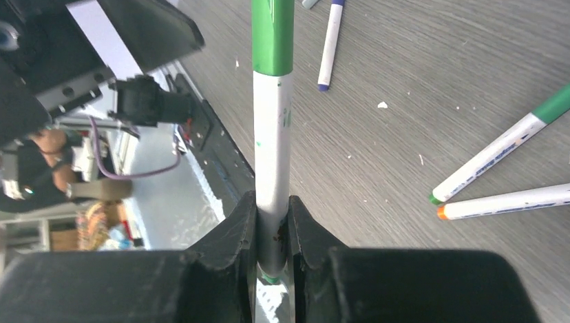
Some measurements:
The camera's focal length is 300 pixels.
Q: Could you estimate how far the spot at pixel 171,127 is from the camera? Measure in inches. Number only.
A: 27.4
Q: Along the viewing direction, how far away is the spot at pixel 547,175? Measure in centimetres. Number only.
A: 20.1
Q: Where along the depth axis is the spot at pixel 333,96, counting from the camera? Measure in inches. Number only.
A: 13.3
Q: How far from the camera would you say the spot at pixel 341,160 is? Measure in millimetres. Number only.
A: 328
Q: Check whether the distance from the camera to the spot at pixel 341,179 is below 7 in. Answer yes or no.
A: No
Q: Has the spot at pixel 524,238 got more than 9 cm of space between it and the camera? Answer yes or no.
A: Yes
